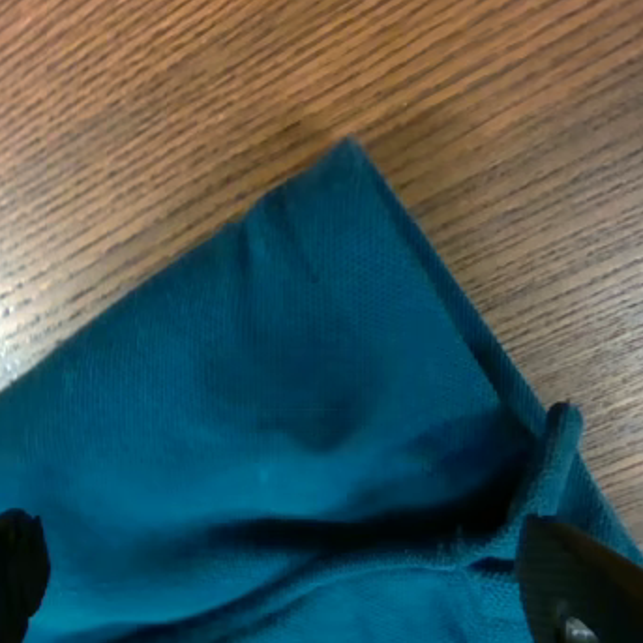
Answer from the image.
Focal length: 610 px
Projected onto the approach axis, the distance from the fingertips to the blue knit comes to 4.8 centimetres.
